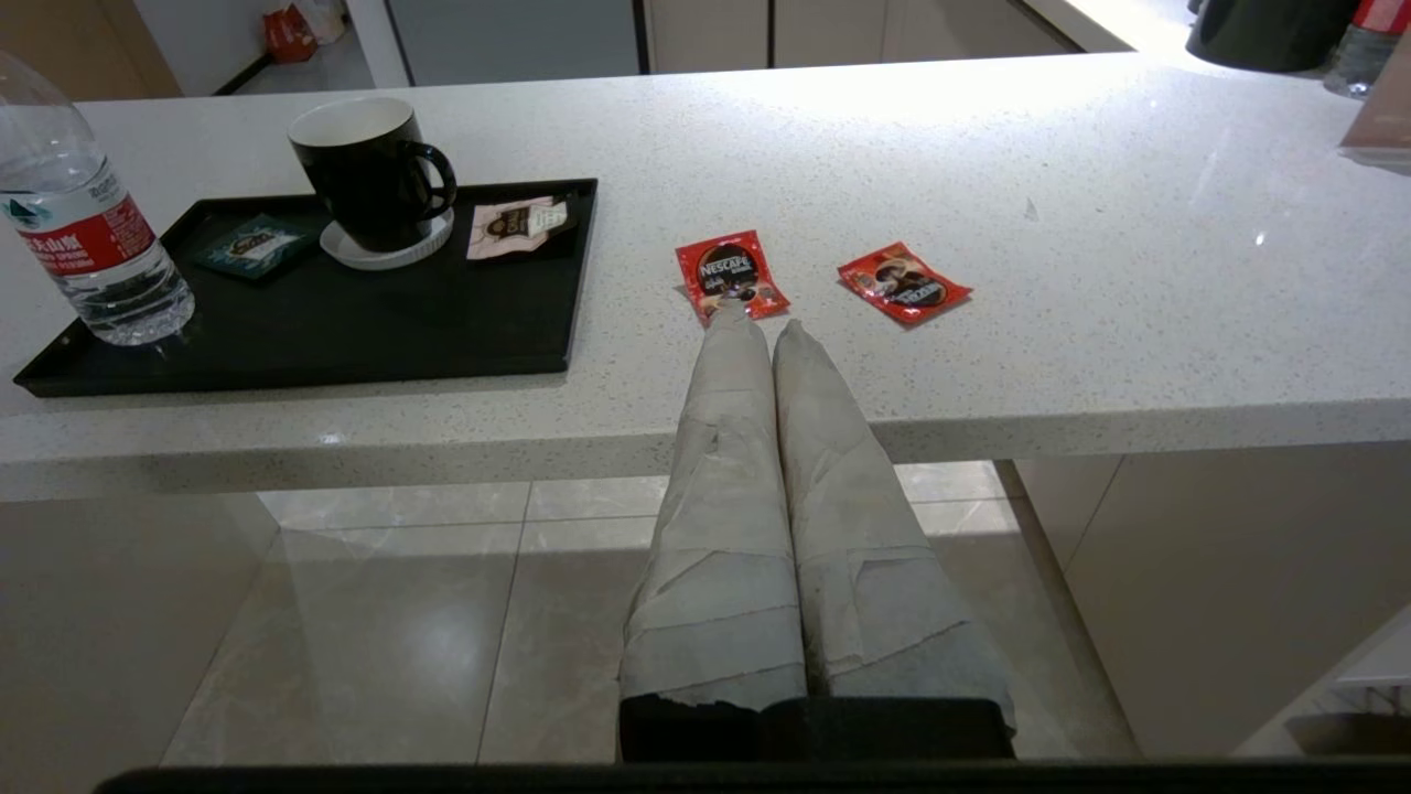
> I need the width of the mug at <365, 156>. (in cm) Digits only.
8.8
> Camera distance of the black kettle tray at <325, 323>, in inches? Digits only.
20.0
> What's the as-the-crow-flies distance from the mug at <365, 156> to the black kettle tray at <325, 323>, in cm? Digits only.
12.3
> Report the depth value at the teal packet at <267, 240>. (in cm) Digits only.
58.0
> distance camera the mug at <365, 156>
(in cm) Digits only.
50.5
